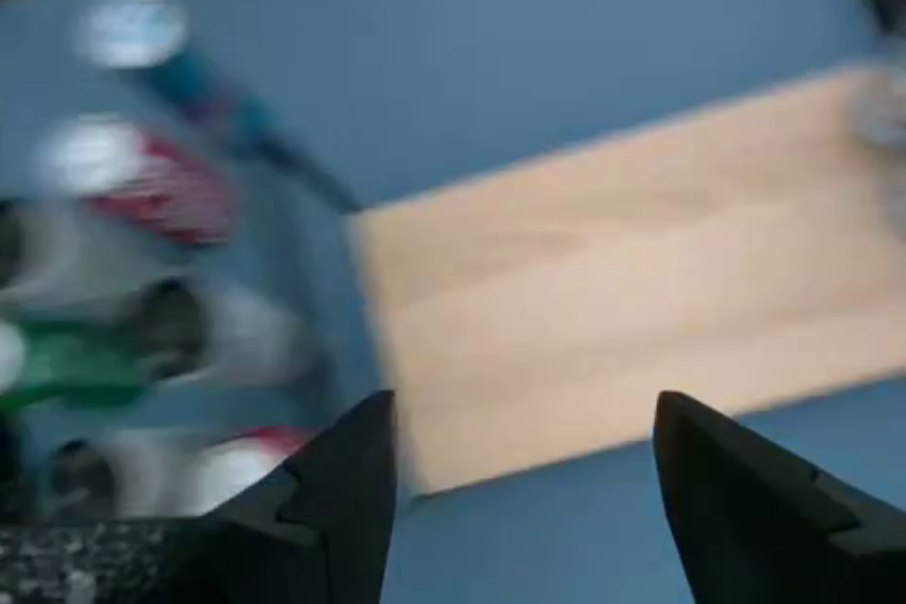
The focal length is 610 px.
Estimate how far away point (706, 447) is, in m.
0.085
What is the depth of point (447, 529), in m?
0.425
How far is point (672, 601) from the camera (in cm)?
39.7
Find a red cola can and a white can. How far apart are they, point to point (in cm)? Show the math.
Red cola can: at (113, 164), depth ~ 36.8 cm
White can: at (212, 332), depth ~ 30.6 cm
Difference in the image plane ~ 13.5 cm
Depth difference = 36.8 - 30.6 = 6.2 cm
Distance = sqrt(difference in the image plane**2 + depth difference**2) = sqrt(13.5**2 + 6.2**2) = 14.9 cm
